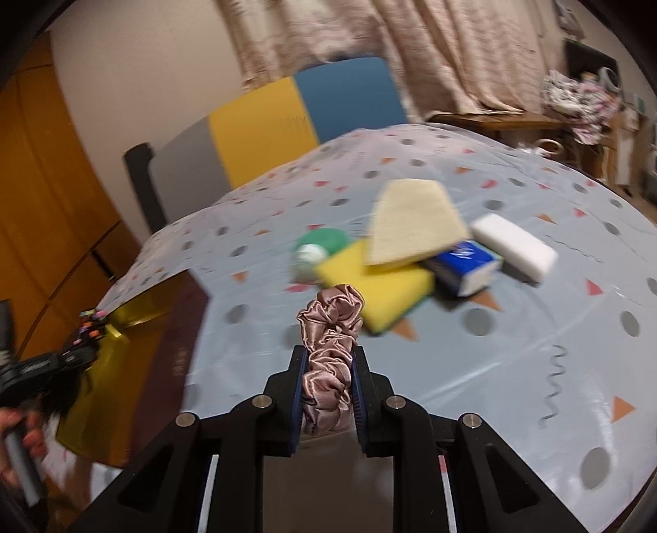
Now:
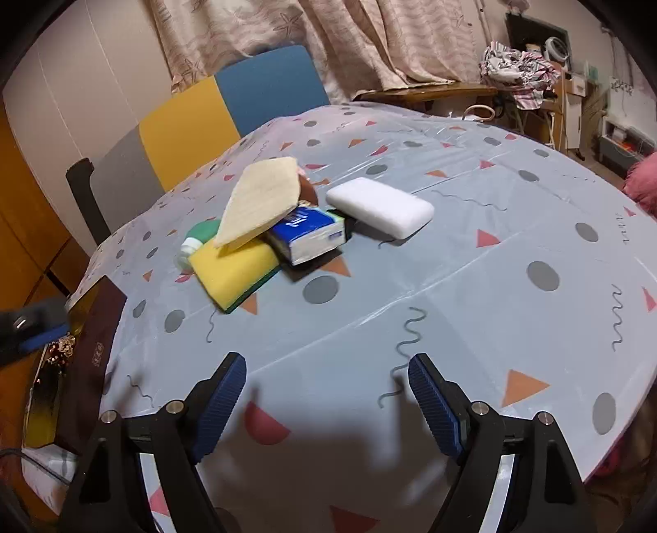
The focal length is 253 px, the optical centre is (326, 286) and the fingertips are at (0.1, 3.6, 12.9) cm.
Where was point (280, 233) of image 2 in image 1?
[451, 263]
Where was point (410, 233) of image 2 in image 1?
[544, 277]
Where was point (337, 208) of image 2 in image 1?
[482, 243]
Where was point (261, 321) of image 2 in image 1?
[421, 347]
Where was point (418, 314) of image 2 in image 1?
[560, 350]
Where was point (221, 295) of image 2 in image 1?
[381, 317]
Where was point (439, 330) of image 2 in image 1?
[576, 364]
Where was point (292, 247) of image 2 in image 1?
[464, 279]
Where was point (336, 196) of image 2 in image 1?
[483, 231]
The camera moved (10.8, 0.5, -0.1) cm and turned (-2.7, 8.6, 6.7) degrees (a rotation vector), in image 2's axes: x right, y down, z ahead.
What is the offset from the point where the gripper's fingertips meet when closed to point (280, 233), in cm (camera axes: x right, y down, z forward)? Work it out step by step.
In image 1: (451, 263)
Lens distortion: too large to triangulate
Depth by eye ~ 20.4 cm
Right of the camera ~ -3.8 cm
Down from the camera ~ -4.4 cm
Offset = (right, down, depth) - fingertips = (-3.8, -4.4, 20.4) - (0.1, 3.6, 12.9) = (-3.9, -8.0, 7.5) cm
If I closed now, would that point be between the fingertips? no
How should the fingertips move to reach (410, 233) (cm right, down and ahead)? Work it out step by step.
In image 1: (544, 277)
Lens distortion: too large to triangulate
Depth by eye ~ 20.7 cm
Right of the camera ~ 7.2 cm
Down from the camera ~ -4.6 cm
Offset = (right, down, depth) - fingertips = (7.2, -4.6, 20.7) - (0.1, 3.6, 12.9) = (7.1, -8.2, 7.8) cm
If I closed now, would that point be between the fingertips? no
